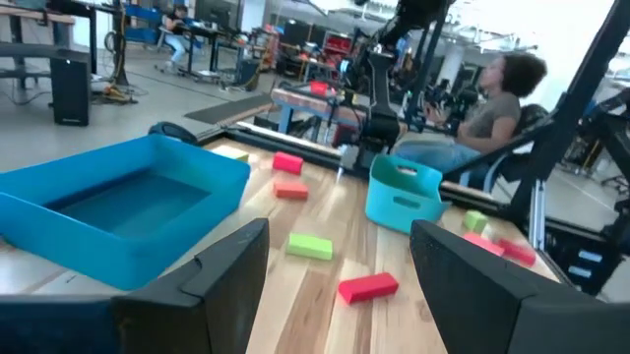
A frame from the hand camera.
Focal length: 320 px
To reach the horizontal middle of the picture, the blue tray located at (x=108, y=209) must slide right.
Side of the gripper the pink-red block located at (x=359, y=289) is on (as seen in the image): right
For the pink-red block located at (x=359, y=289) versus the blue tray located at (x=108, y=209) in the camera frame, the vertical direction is down.
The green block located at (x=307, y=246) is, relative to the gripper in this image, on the left.
